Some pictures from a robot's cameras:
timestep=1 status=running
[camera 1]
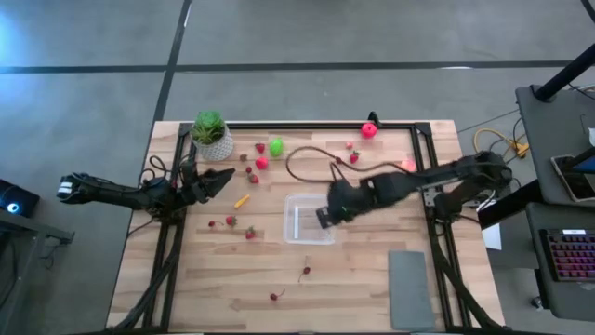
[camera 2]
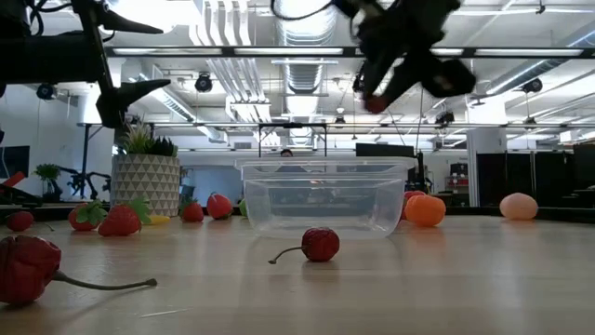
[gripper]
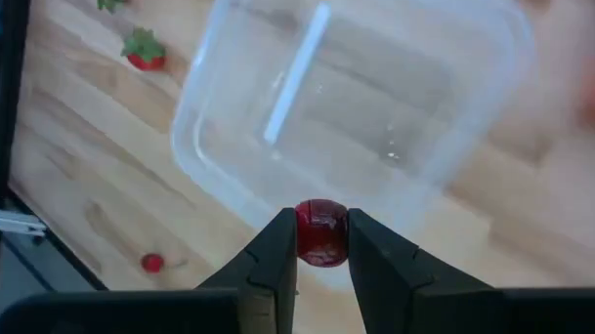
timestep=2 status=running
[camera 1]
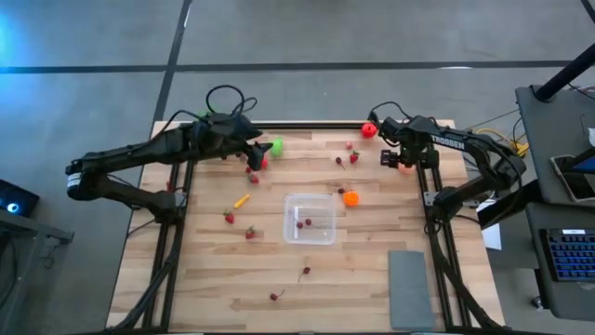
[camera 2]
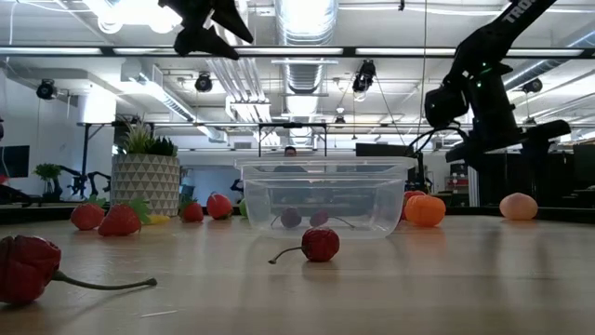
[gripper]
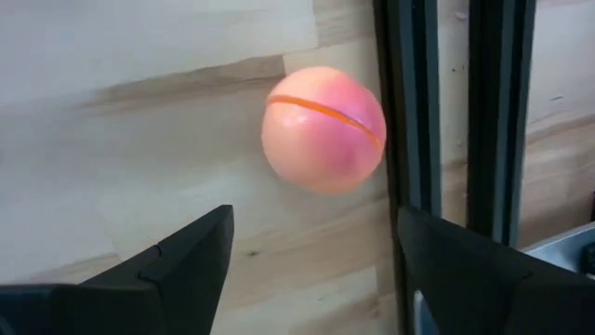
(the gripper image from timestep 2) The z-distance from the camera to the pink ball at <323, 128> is 11.1cm.
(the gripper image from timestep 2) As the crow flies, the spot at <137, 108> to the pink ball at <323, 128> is 8.2cm.
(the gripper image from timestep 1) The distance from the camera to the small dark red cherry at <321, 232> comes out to 10.1cm.
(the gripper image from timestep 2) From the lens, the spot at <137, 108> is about 13.1cm away.
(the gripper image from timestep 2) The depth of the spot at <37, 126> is 12.4cm.
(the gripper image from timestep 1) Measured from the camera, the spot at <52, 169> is 42.9cm away.
